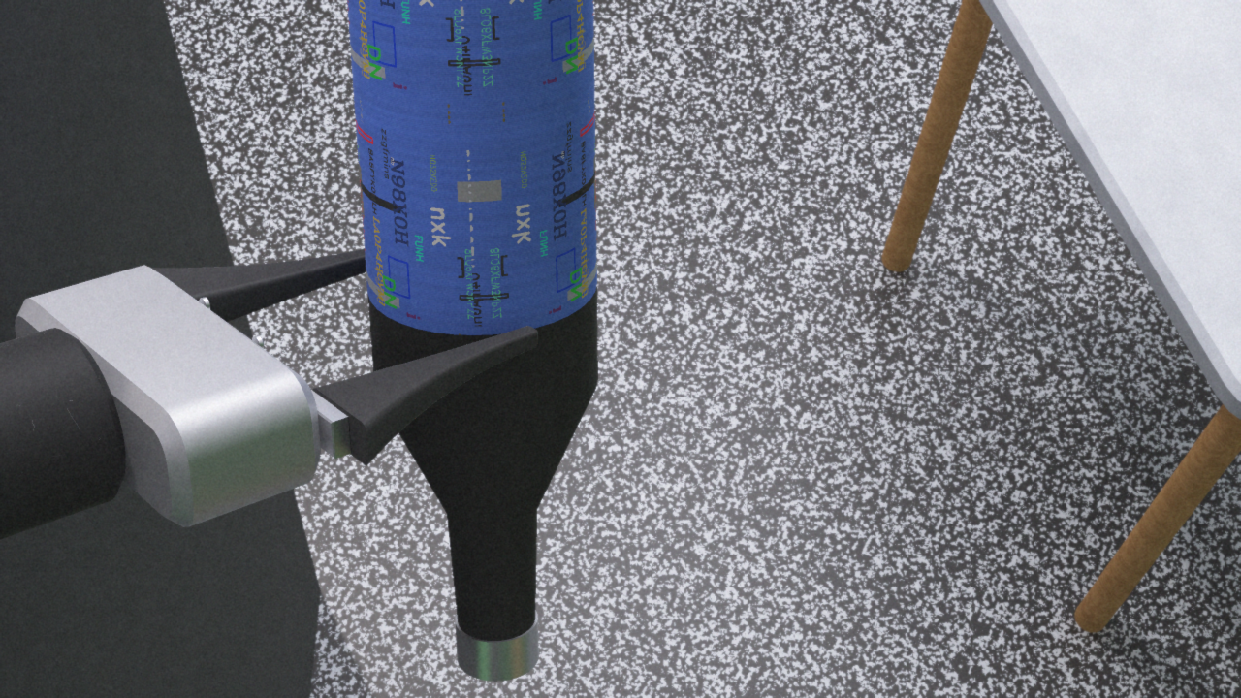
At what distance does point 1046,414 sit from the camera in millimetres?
1836

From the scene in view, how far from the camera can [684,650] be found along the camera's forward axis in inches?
67.79

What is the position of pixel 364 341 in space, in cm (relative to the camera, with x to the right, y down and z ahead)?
(-23.3, -0.7, 184.1)

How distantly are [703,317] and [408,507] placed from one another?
32.4cm

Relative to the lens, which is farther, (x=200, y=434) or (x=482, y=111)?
(x=482, y=111)

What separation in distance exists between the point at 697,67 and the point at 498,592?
4.373 ft

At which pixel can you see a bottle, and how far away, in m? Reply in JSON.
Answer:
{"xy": [483, 268], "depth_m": 0.631}

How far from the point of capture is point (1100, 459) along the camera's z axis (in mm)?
1818

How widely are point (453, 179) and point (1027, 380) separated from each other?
4.283 feet

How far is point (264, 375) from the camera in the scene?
22.79 inches

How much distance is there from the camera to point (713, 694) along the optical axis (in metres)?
1.706

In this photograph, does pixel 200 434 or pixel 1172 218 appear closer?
pixel 200 434

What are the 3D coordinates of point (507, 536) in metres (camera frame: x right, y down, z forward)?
(-0.039, 0.065, 0.703)

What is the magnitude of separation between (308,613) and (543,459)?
1.021 meters

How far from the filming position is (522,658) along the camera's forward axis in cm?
73.0

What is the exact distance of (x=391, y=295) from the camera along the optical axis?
64.8 centimetres

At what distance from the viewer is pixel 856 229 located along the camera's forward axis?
191.5 cm

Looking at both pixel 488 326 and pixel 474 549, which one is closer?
pixel 488 326
